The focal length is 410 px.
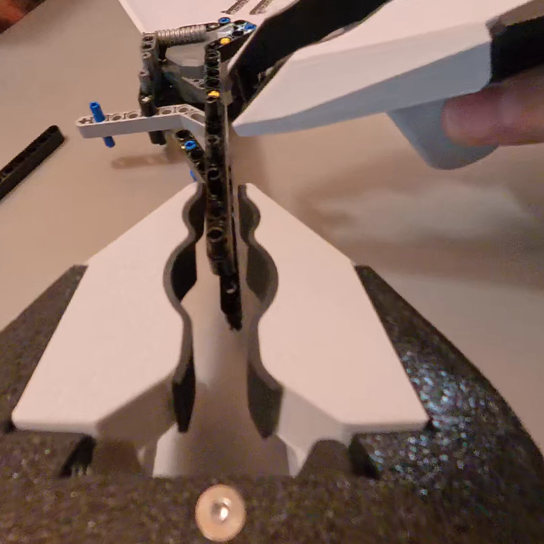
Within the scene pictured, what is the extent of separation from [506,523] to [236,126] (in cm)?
10.2

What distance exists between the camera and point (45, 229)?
18.8 cm

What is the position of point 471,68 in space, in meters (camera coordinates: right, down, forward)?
(0.042, -0.044, 0.089)

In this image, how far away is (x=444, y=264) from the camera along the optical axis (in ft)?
0.612

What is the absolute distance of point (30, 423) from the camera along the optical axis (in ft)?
0.204

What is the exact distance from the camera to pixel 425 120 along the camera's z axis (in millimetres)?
116

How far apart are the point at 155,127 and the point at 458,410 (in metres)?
0.161

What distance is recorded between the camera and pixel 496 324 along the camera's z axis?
0.577ft

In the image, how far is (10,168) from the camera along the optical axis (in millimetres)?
194

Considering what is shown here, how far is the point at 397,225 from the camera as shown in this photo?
194 mm

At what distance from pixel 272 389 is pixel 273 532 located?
0.078 ft

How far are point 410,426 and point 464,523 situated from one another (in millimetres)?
13

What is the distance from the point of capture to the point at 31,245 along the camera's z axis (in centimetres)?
18.4

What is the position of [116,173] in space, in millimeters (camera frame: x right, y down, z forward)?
(-83, -53, 203)

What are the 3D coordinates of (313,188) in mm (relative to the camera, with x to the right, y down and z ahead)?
(19, -42, 201)

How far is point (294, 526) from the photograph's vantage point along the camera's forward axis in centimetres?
5.3
